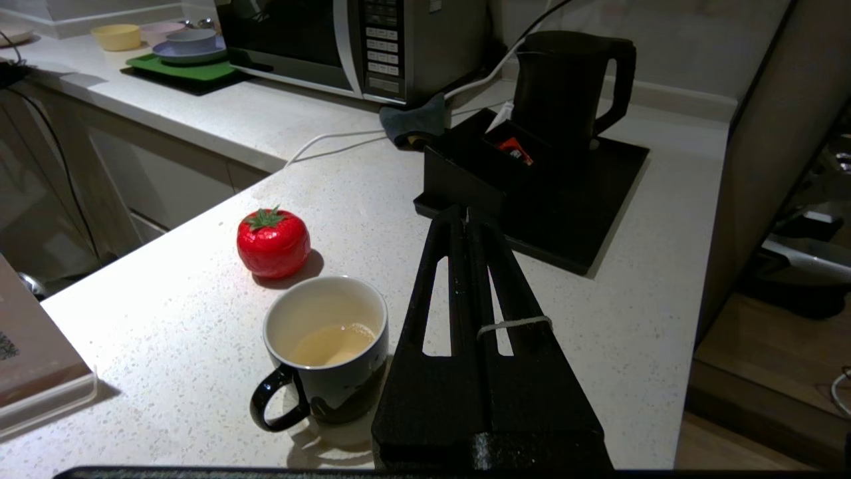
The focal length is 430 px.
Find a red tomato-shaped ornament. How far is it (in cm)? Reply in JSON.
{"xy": [274, 242], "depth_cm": 44.9}
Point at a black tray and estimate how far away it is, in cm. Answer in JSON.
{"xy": [598, 193], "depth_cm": 62.8}
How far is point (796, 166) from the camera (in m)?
0.81
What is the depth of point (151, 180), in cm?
107.6
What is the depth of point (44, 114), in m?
1.19
